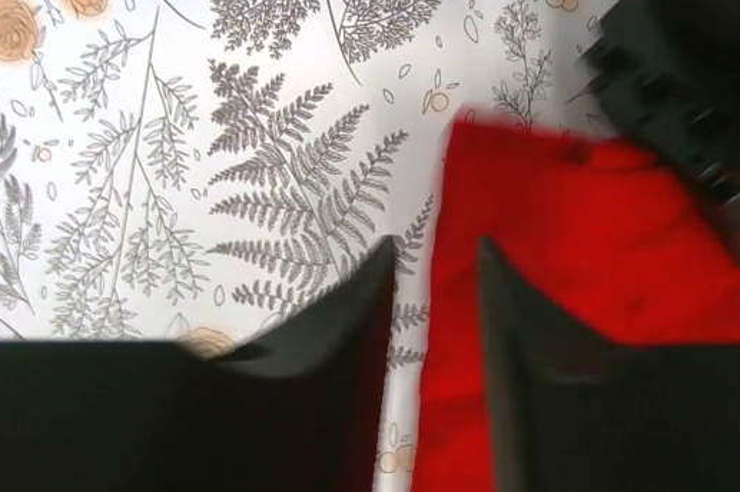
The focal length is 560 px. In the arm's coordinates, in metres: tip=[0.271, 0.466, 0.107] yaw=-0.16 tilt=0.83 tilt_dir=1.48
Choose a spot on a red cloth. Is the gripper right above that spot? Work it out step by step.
Red cloth: at (604, 232)
Spot straight below the gripper: (454, 213)
Gap right in the image ≈ 0.060 m
Gap up in the image ≈ -0.006 m
Image right, in the arm's axes = (cos(yaw), sin(yaw)) = (cos(-0.16), sin(-0.16)) = (0.987, -0.159)
Image up, in the arm's axes = (-sin(yaw), cos(yaw)) = (0.159, 0.987)
Move = gap right × image right + gap up × image up = 0.060 × (0.987, -0.159) + (-0.006) × (0.159, 0.987) = (0.058, -0.015) m
New position = tip + move = (0.271, 0.466) + (0.058, -0.015) = (0.329, 0.451) m
Distance to move = √(0.058² + (-0.015)²) = 0.060 m
Lined up (within 0.02 m)? 0.060 ≥ 0.02, so no
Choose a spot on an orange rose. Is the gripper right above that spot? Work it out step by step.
Orange rose: at (9, 22)
Spot straight below the gripper: (454, 213)
Gap right in the image ≈ -0.197 m
Gap up in the image ≈ 0.083 m
Image right, in the arm's axes = (cos(yaw), sin(yaw)) = (cos(-0.16), sin(-0.16)) = (0.987, -0.159)
Image up, in the arm's axes = (-sin(yaw), cos(yaw)) = (0.159, 0.987)
Move = gap right × image right + gap up × image up = -0.197 × (0.987, -0.159) + 0.083 × (0.159, 0.987) = (-0.181, 0.113) m
New position = tip + move = (0.271, 0.466) + (-0.181, 0.113) = (0.090, 0.579) m
Distance to move = √((-0.181)² + 0.113²) = 0.213 m
Lined up (within 0.02 m)? 0.213 ≥ 0.02, so no
